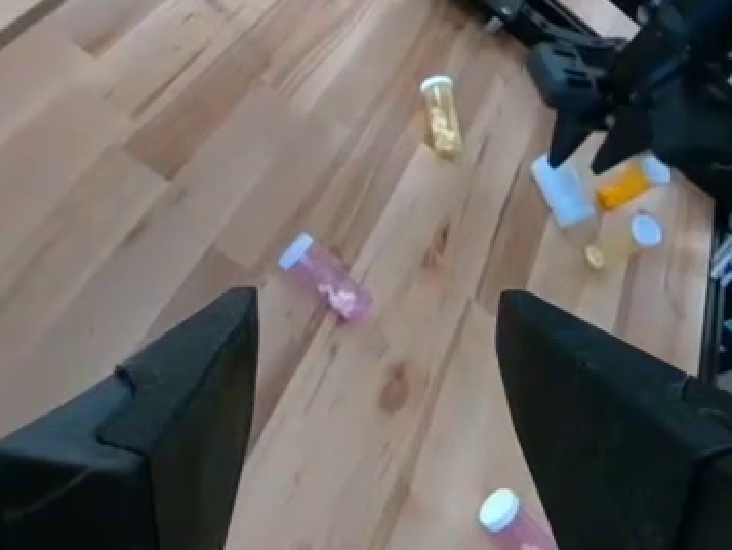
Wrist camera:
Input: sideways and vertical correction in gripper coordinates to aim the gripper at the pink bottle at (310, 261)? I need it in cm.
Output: left 2.4; down 12.8
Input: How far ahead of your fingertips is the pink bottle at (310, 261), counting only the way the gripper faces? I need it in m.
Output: 0.303
